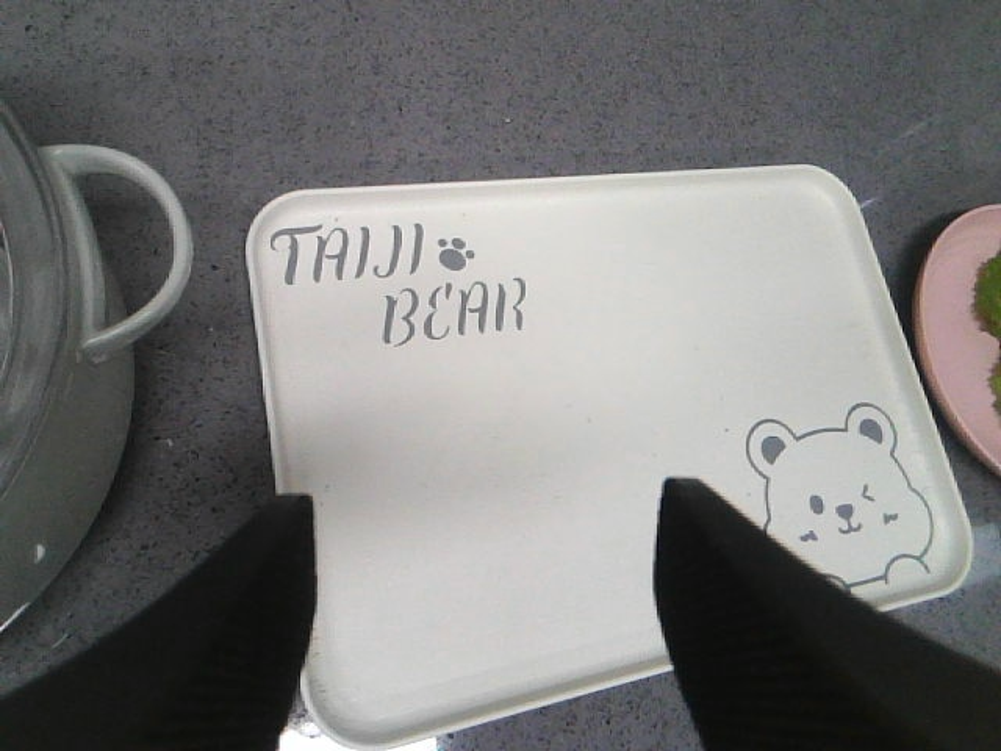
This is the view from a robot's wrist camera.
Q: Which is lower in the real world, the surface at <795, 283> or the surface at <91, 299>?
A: The surface at <795, 283>
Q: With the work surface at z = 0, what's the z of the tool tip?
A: Around 25.3 cm
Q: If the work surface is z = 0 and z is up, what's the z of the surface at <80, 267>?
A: Around 12.0 cm
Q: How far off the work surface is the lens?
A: Around 37.2 cm
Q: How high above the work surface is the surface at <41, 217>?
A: Around 12.8 cm
